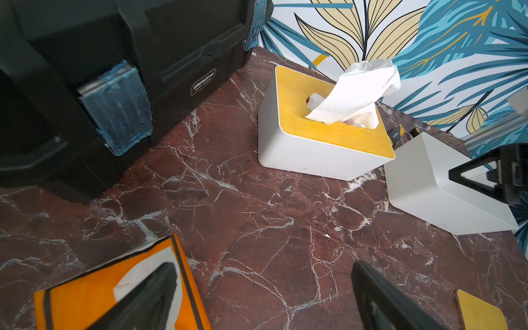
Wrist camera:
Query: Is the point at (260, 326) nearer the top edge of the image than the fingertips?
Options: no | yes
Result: no
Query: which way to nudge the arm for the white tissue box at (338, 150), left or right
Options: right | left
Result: right
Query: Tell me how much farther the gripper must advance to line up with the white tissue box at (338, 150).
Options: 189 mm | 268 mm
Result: 189 mm
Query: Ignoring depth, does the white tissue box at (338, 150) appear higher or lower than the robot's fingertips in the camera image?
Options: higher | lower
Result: higher
